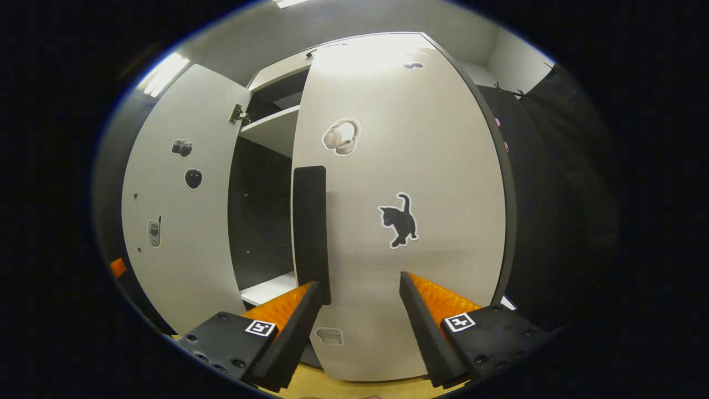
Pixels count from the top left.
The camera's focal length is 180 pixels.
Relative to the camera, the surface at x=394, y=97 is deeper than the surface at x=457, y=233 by 2.8 centimeters.
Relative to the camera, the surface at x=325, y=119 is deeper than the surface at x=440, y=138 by 3.0 centimeters.
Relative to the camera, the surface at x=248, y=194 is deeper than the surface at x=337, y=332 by 22.0 centimeters.
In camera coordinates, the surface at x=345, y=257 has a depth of 17.8 centimeters.
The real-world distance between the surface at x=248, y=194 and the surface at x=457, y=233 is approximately 44.9 centimeters.
